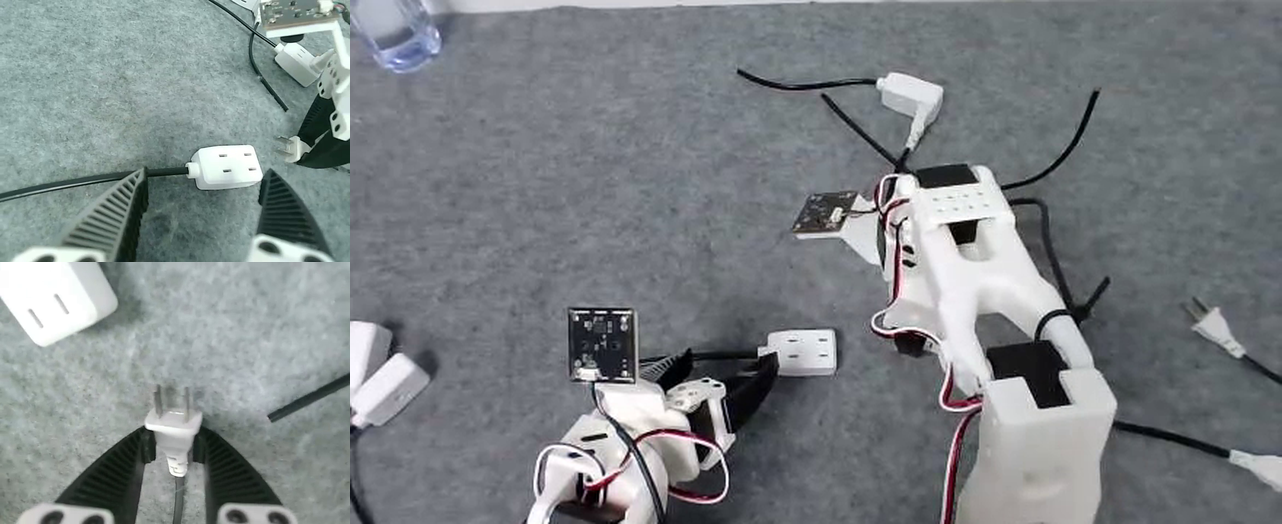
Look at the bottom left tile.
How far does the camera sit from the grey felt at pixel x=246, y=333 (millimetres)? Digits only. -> 89
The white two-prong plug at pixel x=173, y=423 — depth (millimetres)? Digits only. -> 108
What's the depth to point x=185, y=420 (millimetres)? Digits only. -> 107
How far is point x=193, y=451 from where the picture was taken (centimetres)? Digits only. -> 11.2
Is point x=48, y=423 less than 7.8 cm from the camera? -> No.
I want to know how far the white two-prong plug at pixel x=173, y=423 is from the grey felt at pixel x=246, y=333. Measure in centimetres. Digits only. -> 4.8
